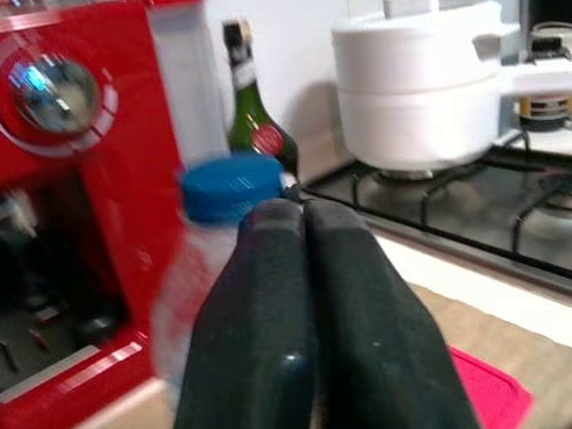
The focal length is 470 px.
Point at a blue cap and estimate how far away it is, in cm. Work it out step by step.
Location: (223, 187)
Opposite edges: (181, 189), (281, 189)
Size in the image = 281 − 181 = 100 px
Physical size ≈ 2.8 cm
Depth = focal length × physical size ÷ size in the image = 470 × 2.8 ÷ 100 = 13.2 cm
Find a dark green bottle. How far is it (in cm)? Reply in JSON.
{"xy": [254, 131], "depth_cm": 53.4}
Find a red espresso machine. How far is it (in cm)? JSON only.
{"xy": [27, 111], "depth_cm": 26.8}
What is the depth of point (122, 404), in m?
0.347
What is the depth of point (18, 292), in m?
0.398
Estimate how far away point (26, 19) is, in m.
0.269
